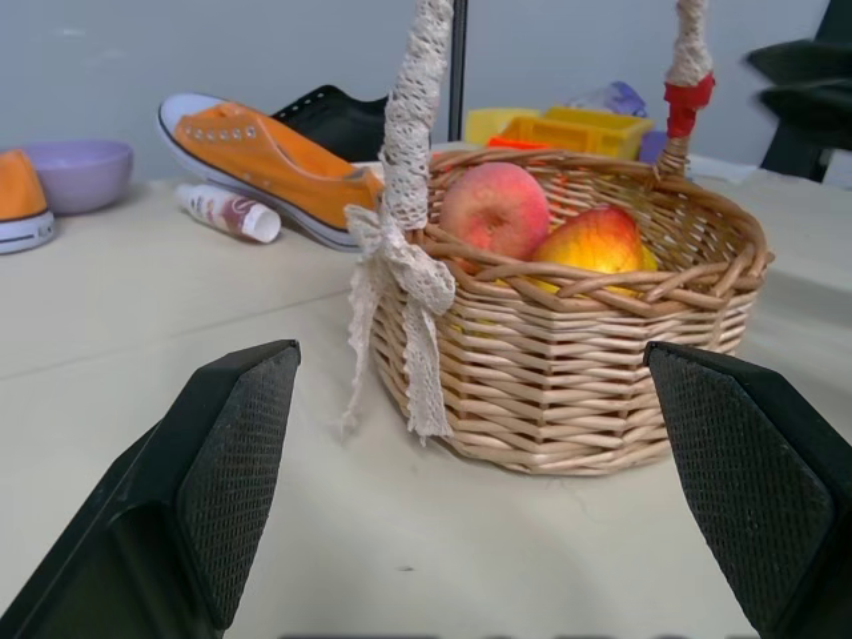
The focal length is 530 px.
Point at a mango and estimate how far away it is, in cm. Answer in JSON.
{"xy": [595, 241], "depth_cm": 23.5}
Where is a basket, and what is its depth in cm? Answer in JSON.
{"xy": [574, 386], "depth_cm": 21.1}
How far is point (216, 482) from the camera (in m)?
0.066
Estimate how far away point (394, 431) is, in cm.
26.1
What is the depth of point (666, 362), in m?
0.096
